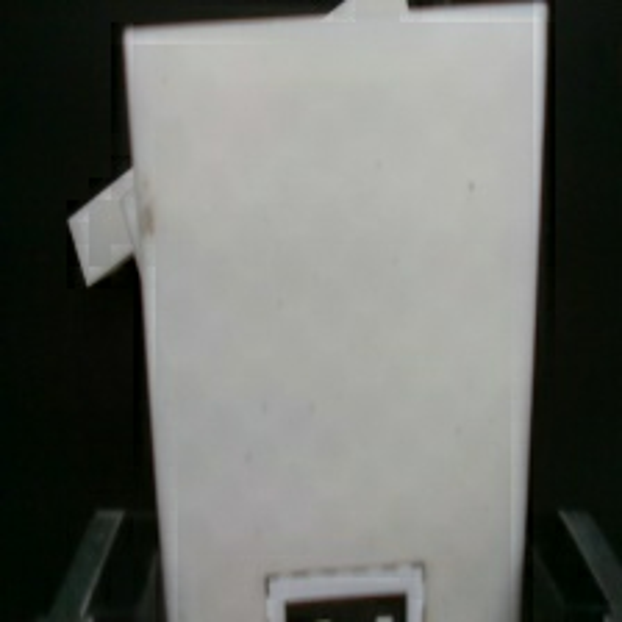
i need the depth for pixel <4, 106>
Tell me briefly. Estimated at 9.2 inches.
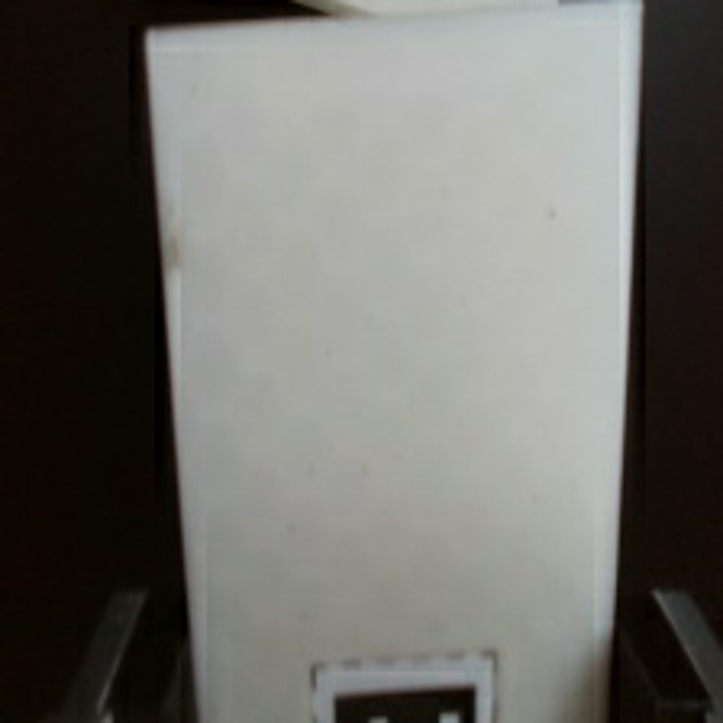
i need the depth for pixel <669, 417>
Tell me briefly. Estimated at 10.1 inches.
